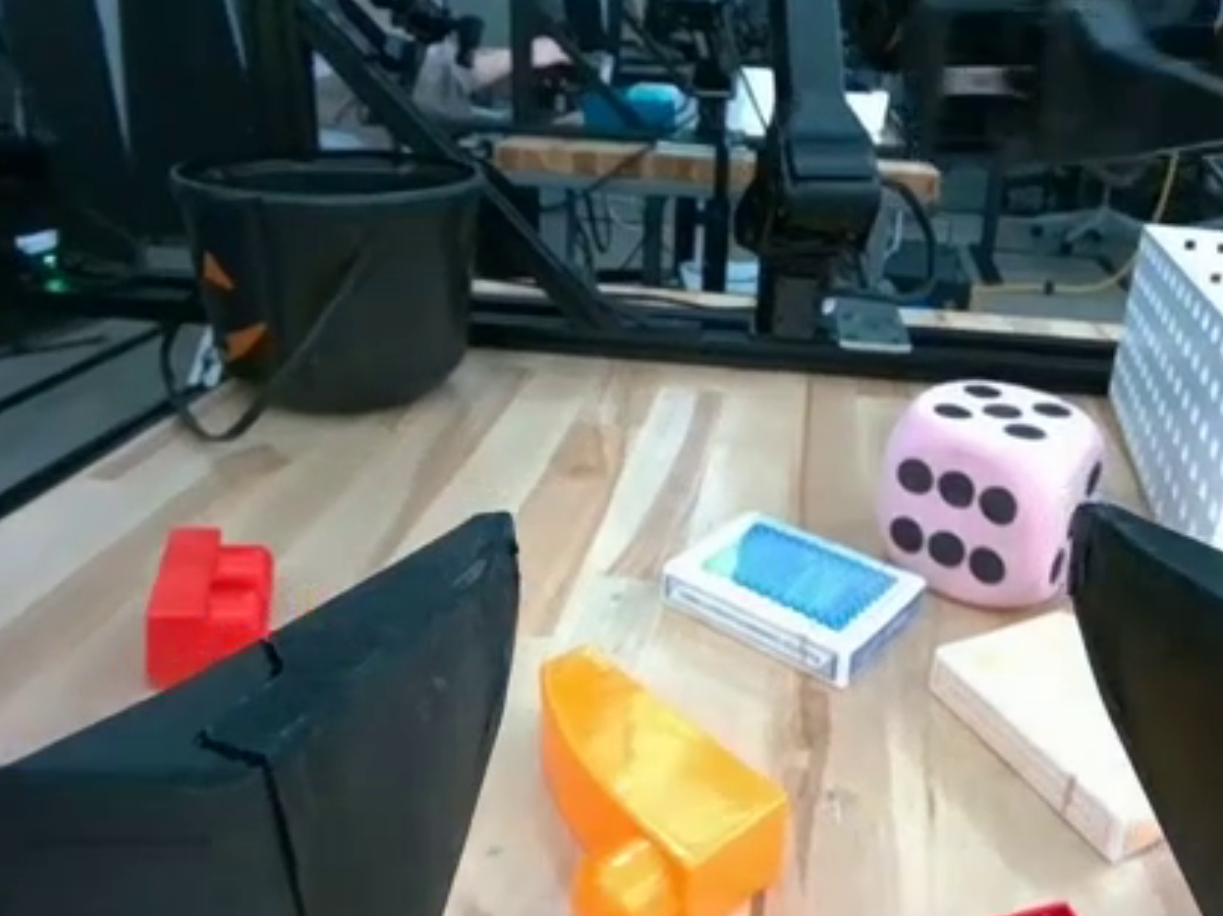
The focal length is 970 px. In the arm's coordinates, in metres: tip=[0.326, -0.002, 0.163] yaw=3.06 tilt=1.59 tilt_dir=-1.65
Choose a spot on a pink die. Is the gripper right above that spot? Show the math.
Pink die: pixel (997, 449)
Where the gripper would land: below the image
Offset right in the image ≈ 0.102 m
Offset up in the image ≈ 0.268 m
Image right, in the arm's axes = (cos(yaw), sin(yaw)) = (cos(3.06), sin(3.06)) = (-0.997, 0.082)
Image up, in the arm's axes = (-sin(yaw), cos(yaw)) = (-0.082, -0.997)
Move = offset right * image right + offset up * image up = 0.102 * (-0.997, 0.082) + 0.268 * (-0.082, -0.997) = (-0.124, -0.259) m
New position = tip + move = (0.326, -0.002) + (-0.124, -0.259) = (0.202, -0.261) m
Length of the move = sqrt((-0.124)^2 + (-0.259)^2) = 0.287 m
Lined up (within 0.02 m)? 0.287 >= 0.02, so no
